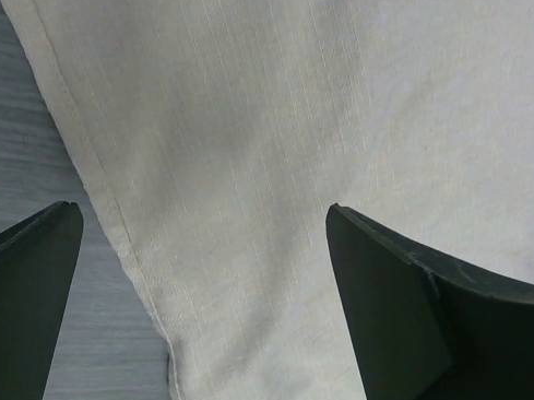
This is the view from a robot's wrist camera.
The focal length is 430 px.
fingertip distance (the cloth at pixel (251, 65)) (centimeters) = 7
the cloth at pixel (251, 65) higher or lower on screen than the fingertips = higher
